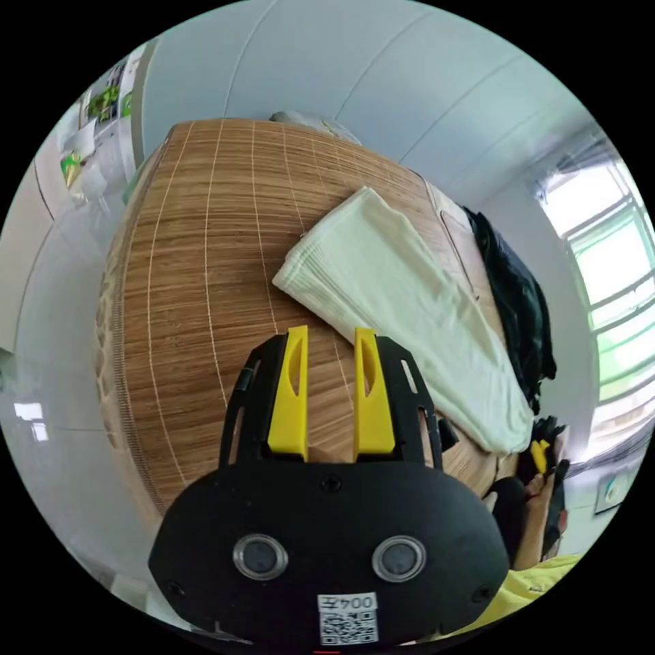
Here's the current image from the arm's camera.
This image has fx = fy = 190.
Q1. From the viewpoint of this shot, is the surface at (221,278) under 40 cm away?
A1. Yes

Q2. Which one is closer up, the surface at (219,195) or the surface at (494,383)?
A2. The surface at (219,195)

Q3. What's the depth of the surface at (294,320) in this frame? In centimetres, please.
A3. Approximately 20.7 cm

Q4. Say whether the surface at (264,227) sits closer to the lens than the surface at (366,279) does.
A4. Yes

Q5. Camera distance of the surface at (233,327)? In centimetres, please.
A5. Approximately 17.5 cm

